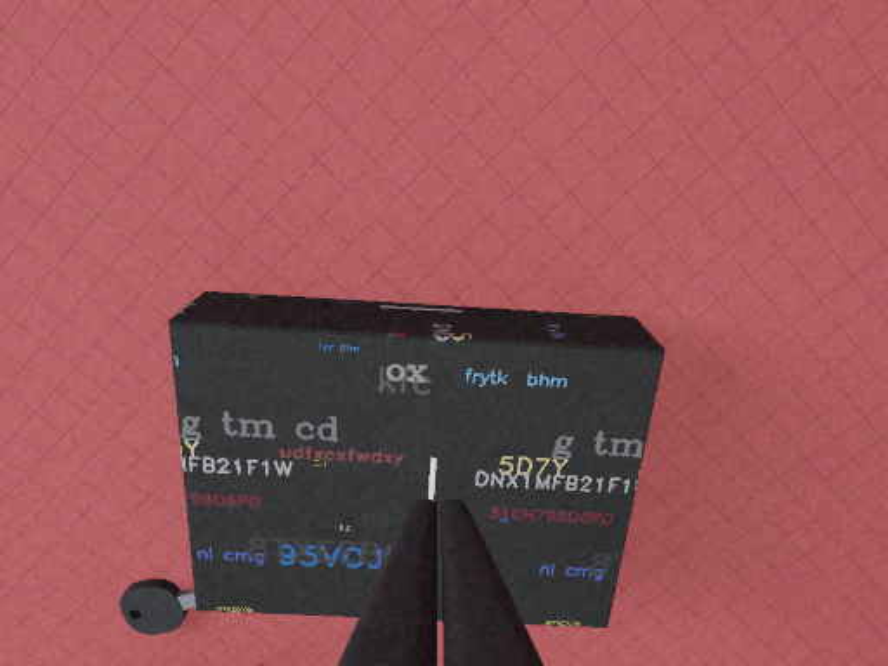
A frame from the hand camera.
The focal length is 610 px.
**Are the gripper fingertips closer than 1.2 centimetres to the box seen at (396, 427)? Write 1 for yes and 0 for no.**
0

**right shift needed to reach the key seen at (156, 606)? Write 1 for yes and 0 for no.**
0

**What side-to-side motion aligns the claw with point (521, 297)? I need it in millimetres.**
23 millimetres to the right.

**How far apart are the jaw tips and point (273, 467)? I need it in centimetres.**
4.7 centimetres.

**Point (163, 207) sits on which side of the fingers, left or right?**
Left.

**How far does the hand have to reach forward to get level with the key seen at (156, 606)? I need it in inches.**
1.6 inches.

